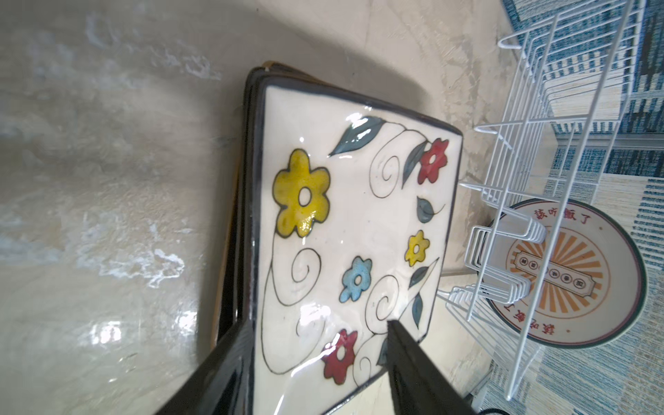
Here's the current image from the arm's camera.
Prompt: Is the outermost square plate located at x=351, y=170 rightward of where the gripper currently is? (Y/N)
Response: Y

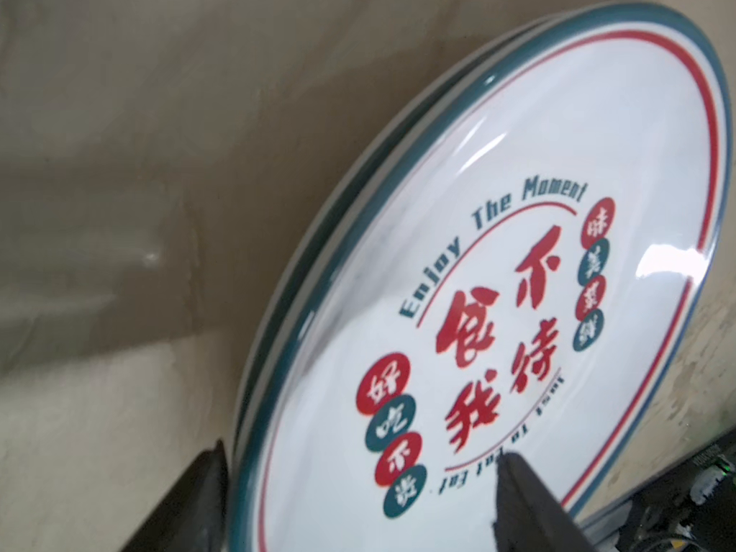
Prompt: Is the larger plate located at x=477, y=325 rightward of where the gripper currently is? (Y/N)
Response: Y

